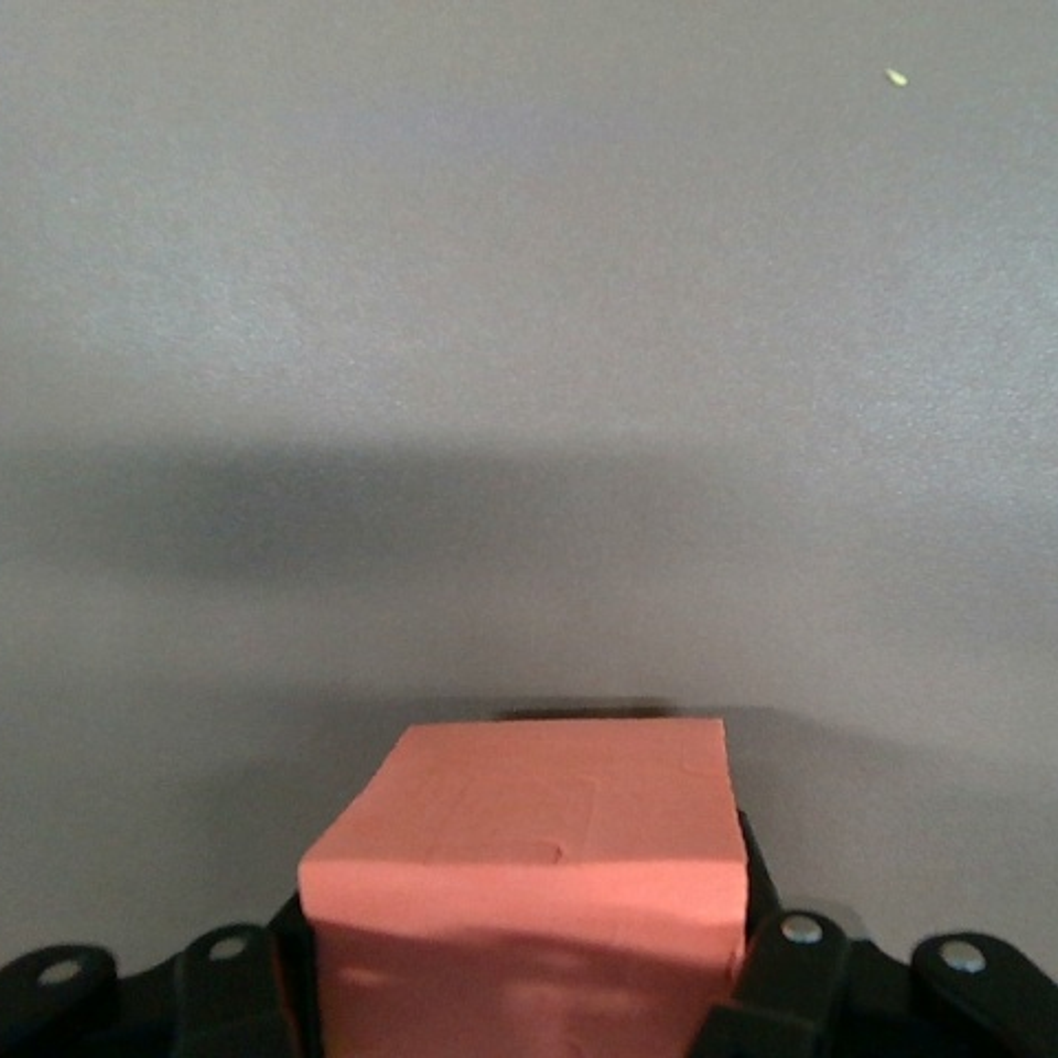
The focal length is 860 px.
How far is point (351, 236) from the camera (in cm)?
18.6
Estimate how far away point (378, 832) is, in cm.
12.2
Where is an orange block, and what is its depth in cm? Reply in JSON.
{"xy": [530, 887], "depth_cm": 11.1}
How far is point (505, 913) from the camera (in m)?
0.112
